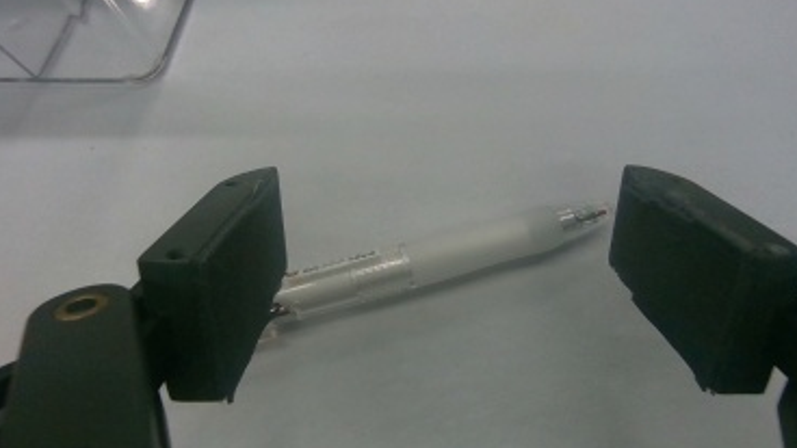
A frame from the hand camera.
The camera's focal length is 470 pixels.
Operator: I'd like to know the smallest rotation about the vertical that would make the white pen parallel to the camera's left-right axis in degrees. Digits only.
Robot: 13
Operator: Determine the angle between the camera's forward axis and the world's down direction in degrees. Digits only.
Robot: 25
